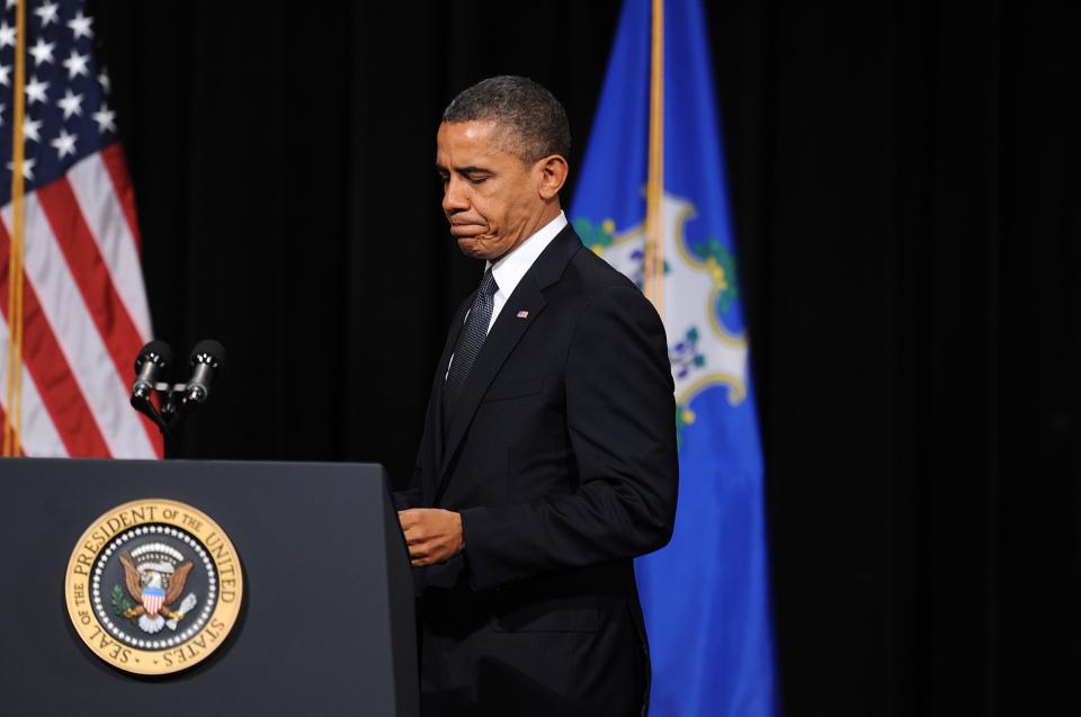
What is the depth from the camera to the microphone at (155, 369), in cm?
1043.4
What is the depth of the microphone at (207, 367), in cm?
1045.6
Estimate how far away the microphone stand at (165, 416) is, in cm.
1042.4
